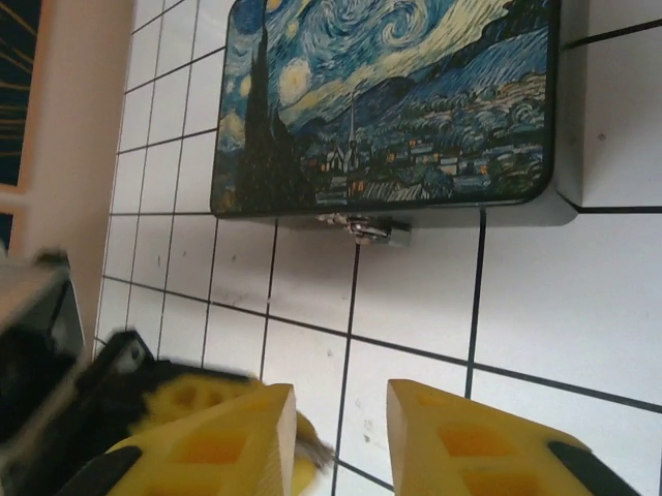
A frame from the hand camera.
The fingertips would draw level with the starry-night lid after a forward move of 16.1 centimeters.
The approach depth from the fingertips to the padlock is about 17.7 centimeters.
Aligning the TCP with the padlock requires a shift to the right.
